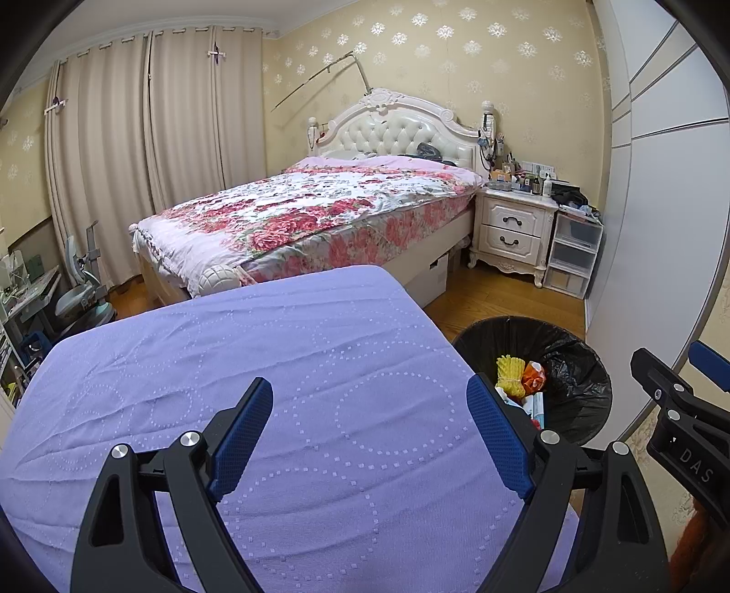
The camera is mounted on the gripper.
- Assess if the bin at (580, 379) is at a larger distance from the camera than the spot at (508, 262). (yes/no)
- No
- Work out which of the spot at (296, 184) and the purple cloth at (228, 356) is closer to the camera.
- The purple cloth at (228, 356)
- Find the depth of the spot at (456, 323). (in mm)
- 1364 mm
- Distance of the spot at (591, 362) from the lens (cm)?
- 34.9 cm
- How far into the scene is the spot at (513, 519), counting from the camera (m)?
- 0.134 m
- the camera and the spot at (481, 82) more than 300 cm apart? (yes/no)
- No
